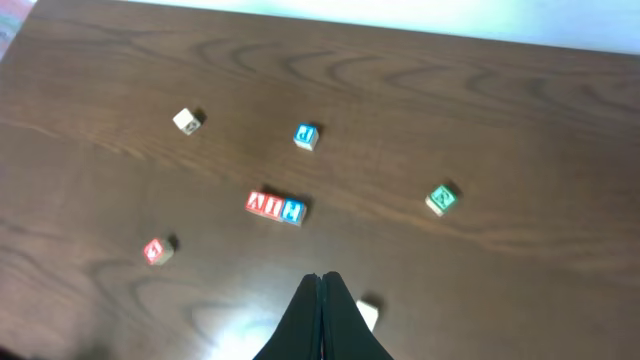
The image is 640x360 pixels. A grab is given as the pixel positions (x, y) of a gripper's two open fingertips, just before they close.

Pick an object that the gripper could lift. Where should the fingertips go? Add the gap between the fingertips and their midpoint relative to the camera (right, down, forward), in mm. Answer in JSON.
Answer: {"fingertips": [[422, 216], [457, 187]], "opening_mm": 69, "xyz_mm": [184, 35, 484]}

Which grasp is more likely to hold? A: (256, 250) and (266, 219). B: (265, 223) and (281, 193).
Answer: B

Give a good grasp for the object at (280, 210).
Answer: [[274, 225], [283, 194]]

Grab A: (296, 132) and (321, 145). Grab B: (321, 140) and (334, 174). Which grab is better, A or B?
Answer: A

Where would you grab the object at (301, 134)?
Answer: [[304, 161], [325, 125]]

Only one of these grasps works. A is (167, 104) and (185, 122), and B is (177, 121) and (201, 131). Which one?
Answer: B

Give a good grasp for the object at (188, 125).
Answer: [[179, 133], [201, 115]]

